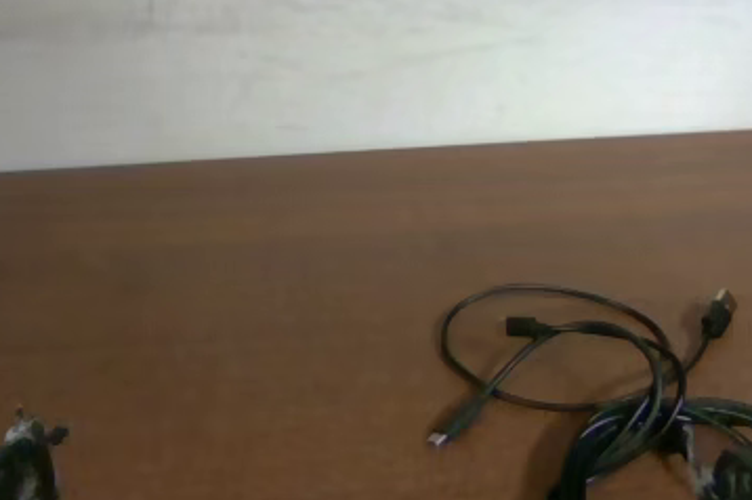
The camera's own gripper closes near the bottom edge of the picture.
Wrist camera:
Question: Should you shift left or right to be lined up with the small plug near (x=717, y=318)?
Answer: right

Question: Teleop check — nudging the hand 0.5m forward, would it still be short of the small plug near (x=717, y=318)?
Answer: no

